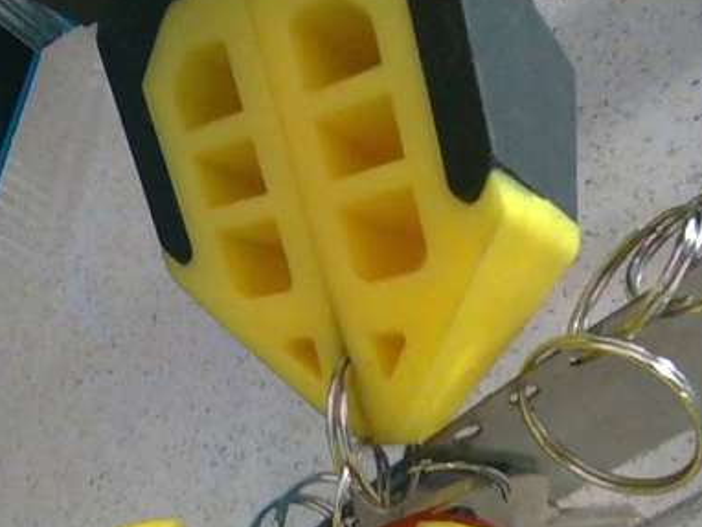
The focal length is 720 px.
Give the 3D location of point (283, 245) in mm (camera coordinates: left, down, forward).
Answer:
(9, -2, 93)

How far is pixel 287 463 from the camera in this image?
1.126 feet

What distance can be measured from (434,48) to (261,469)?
303mm

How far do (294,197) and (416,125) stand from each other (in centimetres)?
1.8

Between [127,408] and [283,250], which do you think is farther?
[127,408]

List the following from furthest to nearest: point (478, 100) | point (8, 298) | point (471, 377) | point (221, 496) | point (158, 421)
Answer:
point (8, 298) > point (158, 421) > point (221, 496) > point (471, 377) > point (478, 100)

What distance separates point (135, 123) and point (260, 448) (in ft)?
0.924

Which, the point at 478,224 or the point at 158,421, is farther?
the point at 158,421

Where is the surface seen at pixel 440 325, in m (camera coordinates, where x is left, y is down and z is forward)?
(-0.010, 0.008, 0.086)

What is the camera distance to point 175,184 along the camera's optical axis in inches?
3.88

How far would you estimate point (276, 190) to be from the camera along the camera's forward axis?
0.301 feet

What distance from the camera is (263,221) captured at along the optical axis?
0.308 feet

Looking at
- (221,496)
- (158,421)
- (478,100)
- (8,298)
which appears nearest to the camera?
(478,100)

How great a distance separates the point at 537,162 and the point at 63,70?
732 millimetres

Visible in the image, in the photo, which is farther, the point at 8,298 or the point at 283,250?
the point at 8,298

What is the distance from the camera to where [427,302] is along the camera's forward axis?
0.282 ft

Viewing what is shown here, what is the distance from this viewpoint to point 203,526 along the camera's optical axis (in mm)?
354

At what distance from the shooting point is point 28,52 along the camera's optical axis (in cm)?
81.7

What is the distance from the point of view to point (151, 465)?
0.394 metres

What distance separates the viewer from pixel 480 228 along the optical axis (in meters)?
0.081

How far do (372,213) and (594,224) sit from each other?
24.5cm

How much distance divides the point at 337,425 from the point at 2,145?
2.553ft

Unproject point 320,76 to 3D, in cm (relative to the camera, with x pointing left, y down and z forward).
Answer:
(0.4, -2.3, 8.8)
